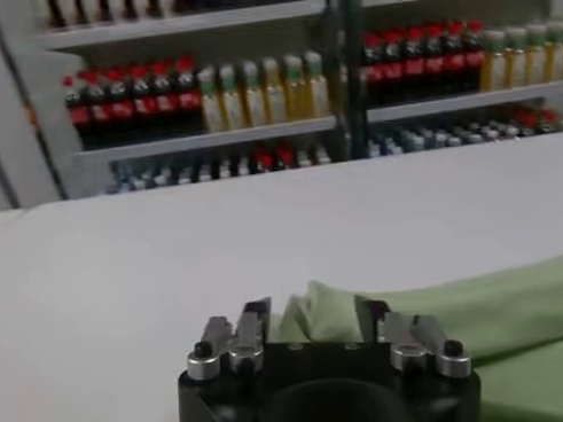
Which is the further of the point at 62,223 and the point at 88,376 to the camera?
the point at 62,223

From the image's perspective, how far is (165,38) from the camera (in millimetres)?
1423

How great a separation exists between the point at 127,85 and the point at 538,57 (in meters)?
1.375

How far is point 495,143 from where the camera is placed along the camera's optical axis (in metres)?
0.611

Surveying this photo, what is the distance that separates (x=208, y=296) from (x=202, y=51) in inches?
51.79

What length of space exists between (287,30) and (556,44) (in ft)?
3.087

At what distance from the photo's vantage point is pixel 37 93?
1177 millimetres

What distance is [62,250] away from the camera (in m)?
0.467

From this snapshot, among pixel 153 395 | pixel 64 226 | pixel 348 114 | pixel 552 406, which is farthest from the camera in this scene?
pixel 348 114

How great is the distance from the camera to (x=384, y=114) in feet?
4.155

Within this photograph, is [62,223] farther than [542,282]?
Yes

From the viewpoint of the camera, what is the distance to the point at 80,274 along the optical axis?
416mm

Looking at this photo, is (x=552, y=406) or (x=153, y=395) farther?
(x=153, y=395)

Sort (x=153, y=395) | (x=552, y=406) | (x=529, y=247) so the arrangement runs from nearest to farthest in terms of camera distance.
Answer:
1. (x=552, y=406)
2. (x=153, y=395)
3. (x=529, y=247)

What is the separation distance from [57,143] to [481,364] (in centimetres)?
134.3

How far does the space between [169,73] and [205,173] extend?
354mm

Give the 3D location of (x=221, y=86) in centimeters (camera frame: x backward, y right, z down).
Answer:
(-126.0, -19.5, -41.0)

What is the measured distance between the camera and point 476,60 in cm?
126.1

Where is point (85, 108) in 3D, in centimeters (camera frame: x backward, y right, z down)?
(-123.4, -63.0, -32.9)

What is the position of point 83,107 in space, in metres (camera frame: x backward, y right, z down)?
(-1.232, -0.636, -0.333)

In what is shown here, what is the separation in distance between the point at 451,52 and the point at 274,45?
64.2cm

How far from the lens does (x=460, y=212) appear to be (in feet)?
1.422

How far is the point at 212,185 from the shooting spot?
0.599m
